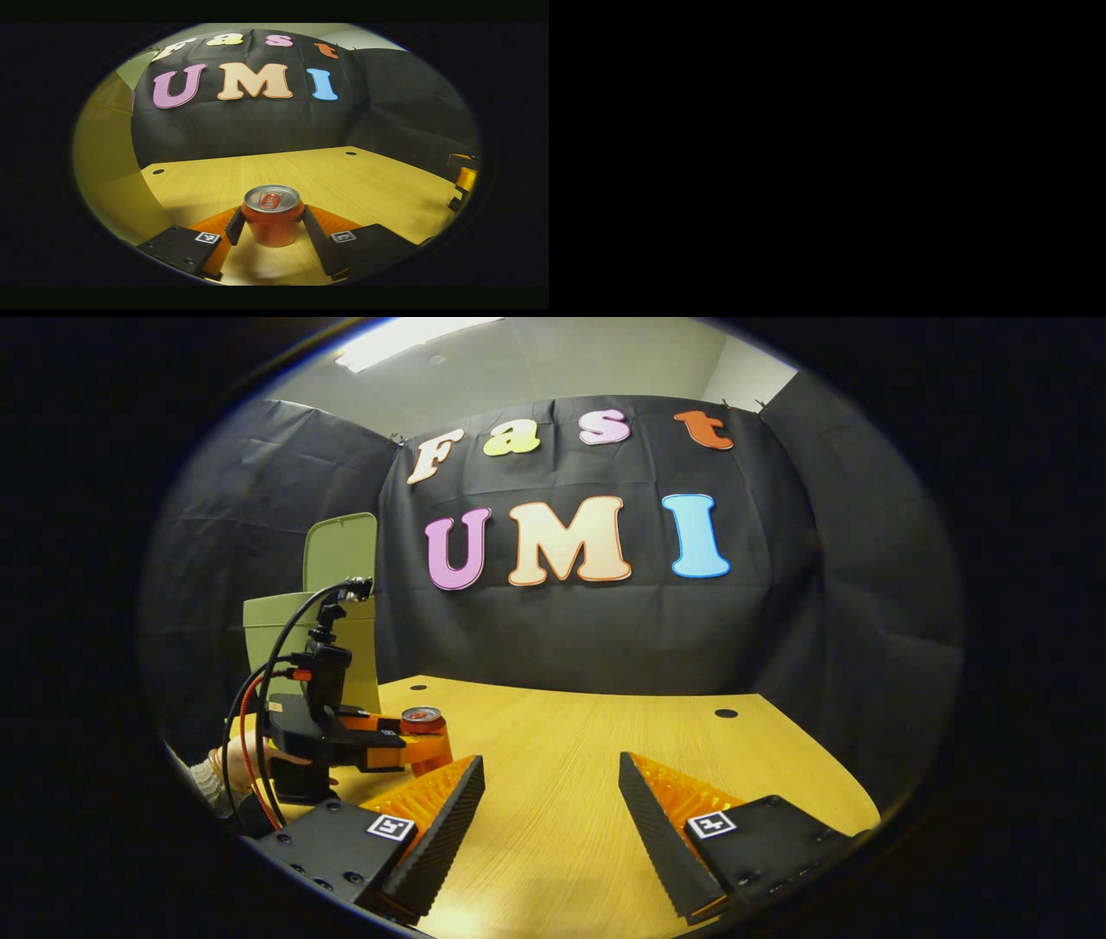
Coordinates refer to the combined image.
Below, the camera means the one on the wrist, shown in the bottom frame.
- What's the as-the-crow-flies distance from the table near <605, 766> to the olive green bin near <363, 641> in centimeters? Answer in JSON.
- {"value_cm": 42.2}
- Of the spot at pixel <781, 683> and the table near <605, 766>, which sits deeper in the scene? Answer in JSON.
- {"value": "spot at pixel <781, 683>"}
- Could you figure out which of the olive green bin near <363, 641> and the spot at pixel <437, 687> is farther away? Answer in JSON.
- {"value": "spot at pixel <437, 687>"}
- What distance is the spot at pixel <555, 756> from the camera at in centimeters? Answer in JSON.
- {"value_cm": 40.7}
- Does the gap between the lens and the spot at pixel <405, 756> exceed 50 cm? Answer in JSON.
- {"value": false}
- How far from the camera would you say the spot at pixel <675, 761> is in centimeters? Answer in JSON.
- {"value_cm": 36.4}
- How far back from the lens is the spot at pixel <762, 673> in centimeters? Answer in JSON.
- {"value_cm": 61.2}
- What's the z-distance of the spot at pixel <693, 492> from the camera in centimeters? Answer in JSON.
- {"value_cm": 59.0}
